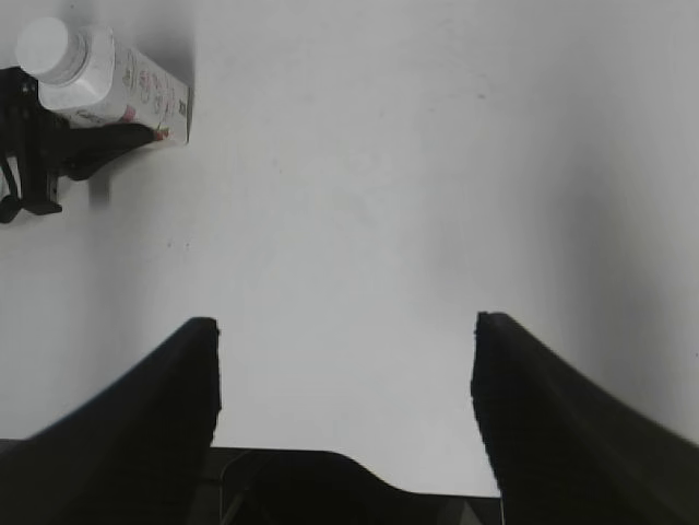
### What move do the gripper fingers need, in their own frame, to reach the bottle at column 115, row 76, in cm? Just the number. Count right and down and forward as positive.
[-14.2, -2.7, 26.1]

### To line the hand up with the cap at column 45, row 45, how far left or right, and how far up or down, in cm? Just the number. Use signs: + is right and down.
[-17.8, -4.6]

